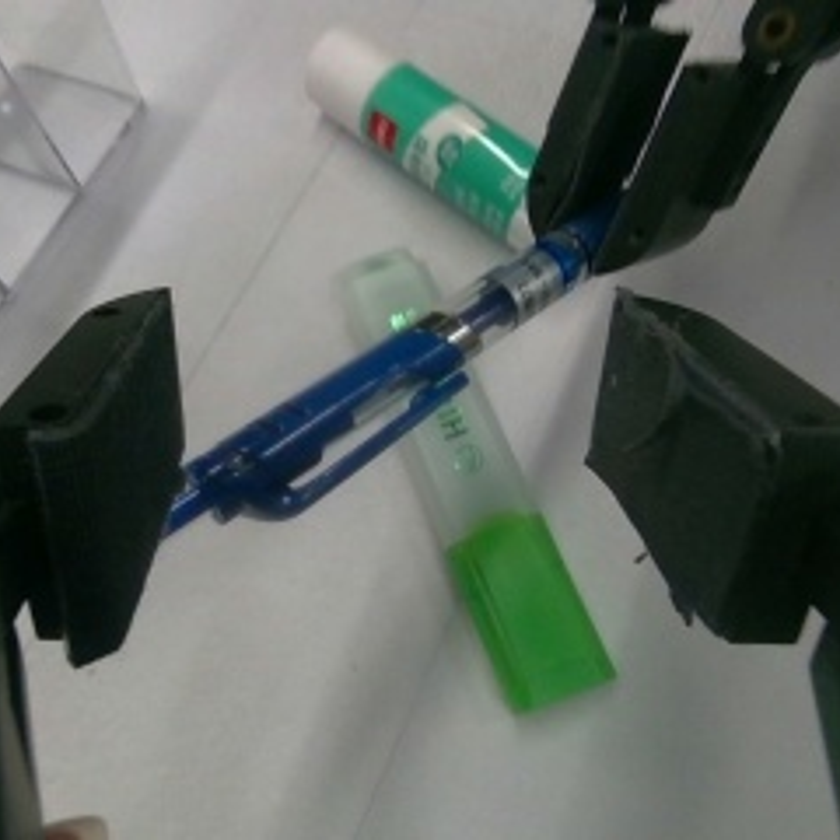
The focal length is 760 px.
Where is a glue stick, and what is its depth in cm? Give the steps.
Position in the image: (439, 138)
Opposite edges: (404, 171), (457, 97)
Size in the image = √((457 - 404)² + (171 - 97)²) = 91 px
True size ≈ 2.4 cm
Distance = focal length · true size / size in the image = 760 · 2.4 / 91 = 20.0 cm
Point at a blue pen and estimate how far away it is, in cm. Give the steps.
Position in the image: (404, 376)
Opposite edges: (377, 346), (422, 417)
Size in the image = √((422 - 377)² + (417 - 346)²) = 84 px
True size ≈ 1.4 cm
Distance = focal length · true size / size in the image = 760 · 1.4 / 84 = 12.7 cm
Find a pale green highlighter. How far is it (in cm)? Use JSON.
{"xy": [512, 575], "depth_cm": 16.8}
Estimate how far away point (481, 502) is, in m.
0.18
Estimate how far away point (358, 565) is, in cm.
18.8
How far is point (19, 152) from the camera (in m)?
0.21
